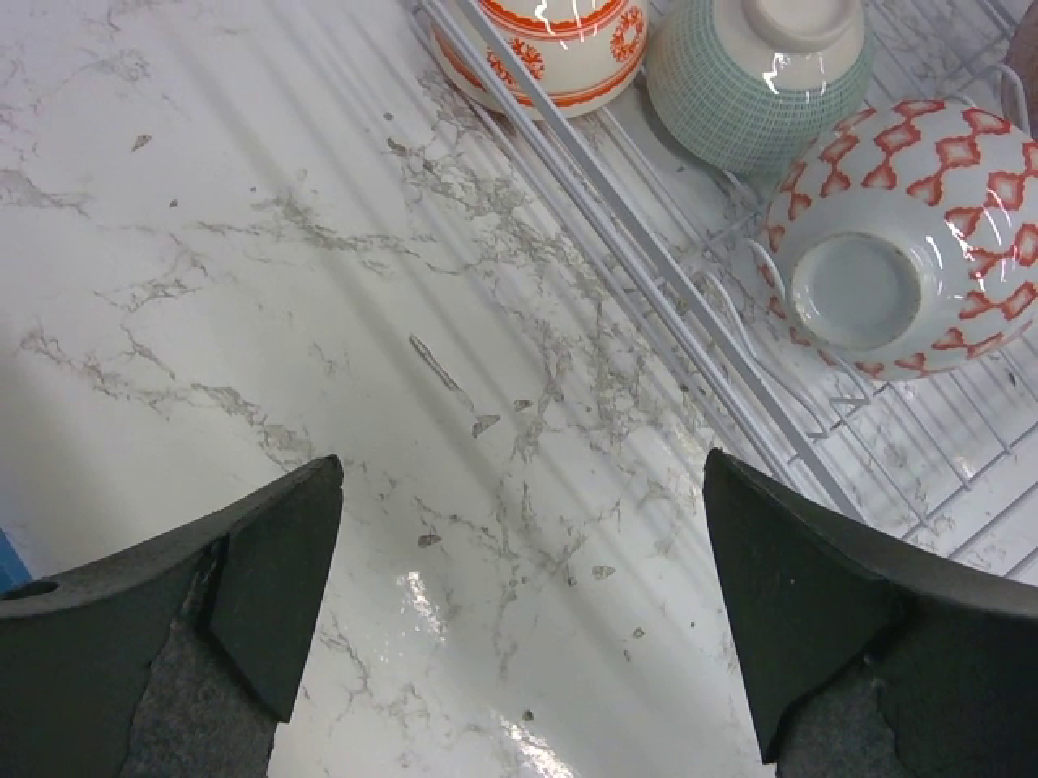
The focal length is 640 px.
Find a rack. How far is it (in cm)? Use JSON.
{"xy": [928, 461], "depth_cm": 33.0}
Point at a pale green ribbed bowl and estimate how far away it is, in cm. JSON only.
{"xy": [743, 128], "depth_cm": 30.0}
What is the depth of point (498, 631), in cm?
30.0
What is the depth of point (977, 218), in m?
0.22
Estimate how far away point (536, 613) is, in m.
0.30
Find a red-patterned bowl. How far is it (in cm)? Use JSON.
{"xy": [902, 222], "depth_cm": 22.2}
